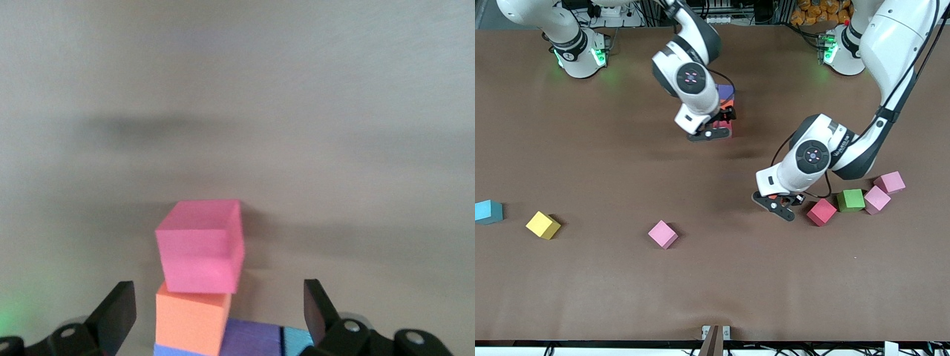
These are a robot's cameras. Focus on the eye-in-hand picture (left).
[INFO] left/right shift for the red block located at [200, 248]: 19 millimetres to the left.
[INFO] the red block located at [200, 248] depth along approach from fingertips: 60 millimetres.
